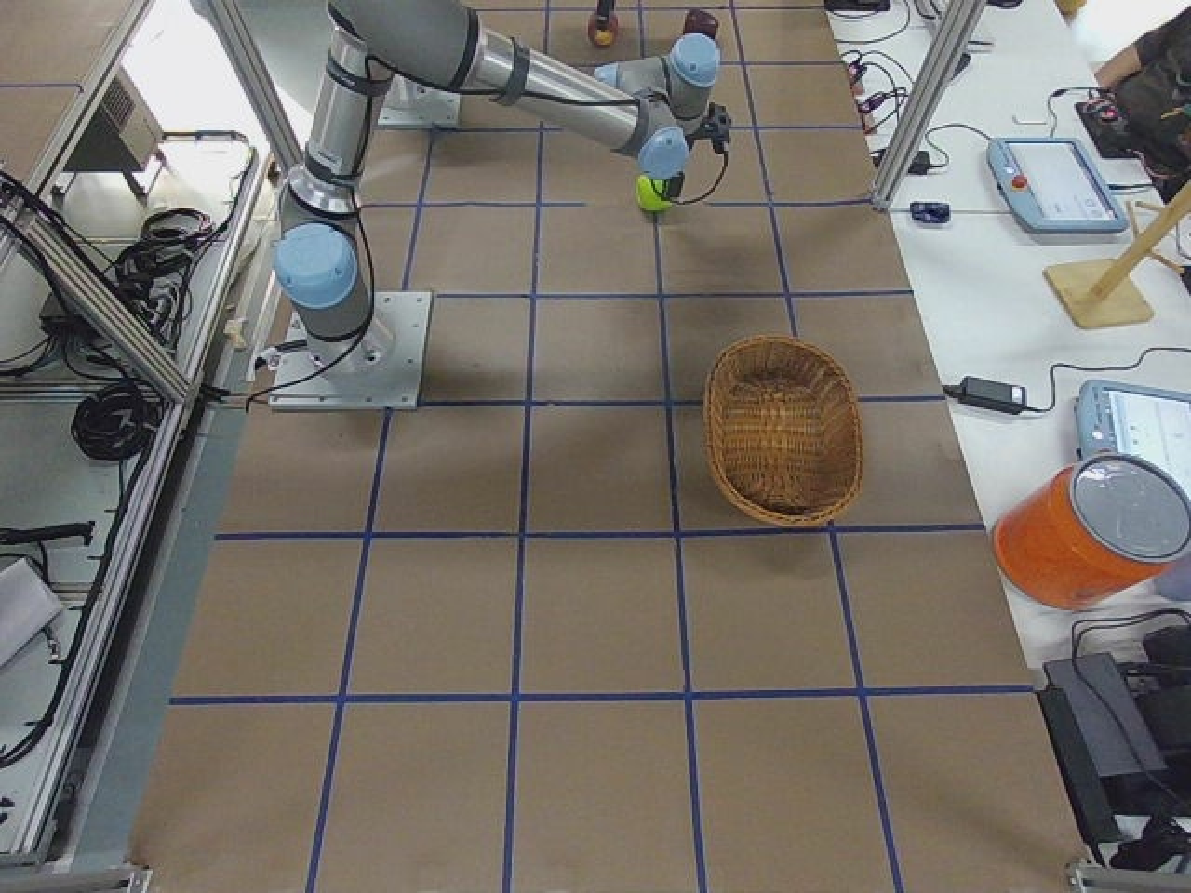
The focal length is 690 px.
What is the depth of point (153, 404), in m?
1.934
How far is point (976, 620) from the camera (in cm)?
98.8
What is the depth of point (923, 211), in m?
1.490
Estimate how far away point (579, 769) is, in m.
0.903
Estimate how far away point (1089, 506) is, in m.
0.933
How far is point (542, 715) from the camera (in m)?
0.934
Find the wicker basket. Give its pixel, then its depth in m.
(784, 428), 1.128 m
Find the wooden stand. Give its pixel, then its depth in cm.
(1102, 293), 136.5 cm
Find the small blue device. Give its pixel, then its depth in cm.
(923, 211), 149.0 cm
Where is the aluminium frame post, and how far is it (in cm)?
(951, 38), 110.3 cm
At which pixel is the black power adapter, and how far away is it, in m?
(1000, 397), 1.253 m
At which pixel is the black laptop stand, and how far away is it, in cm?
(1119, 733), 90.2 cm
